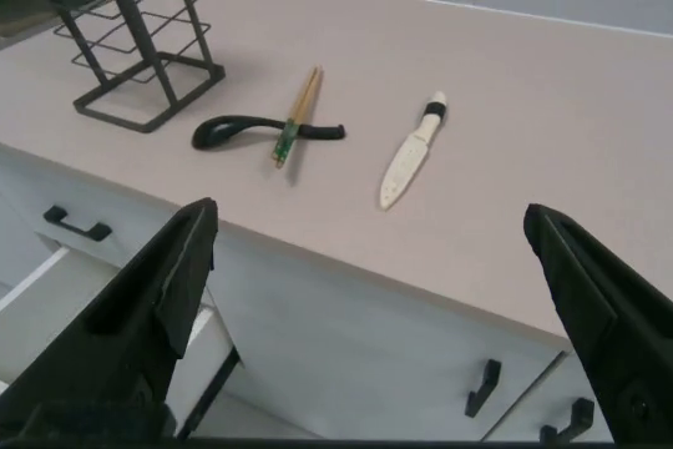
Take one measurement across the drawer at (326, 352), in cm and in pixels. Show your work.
Physical span ≈ 40.5 cm
Edges: (222, 317), (501, 413)
Span in pixels = √((501 - 222)² + (413 - 317)²) = 295 px
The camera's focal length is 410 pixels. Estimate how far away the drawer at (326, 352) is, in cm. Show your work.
Distance = focal length × physical span / span in pixels = 410 × 40.5 / 295 = 56.3 cm
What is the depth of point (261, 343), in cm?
64.3
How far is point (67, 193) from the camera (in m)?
0.512
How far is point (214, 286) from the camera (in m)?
0.543
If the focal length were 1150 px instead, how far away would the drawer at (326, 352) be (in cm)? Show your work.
Distance = focal length × physical span / span in pixels = 1150 × 40.5 / 295 = 157.9 cm
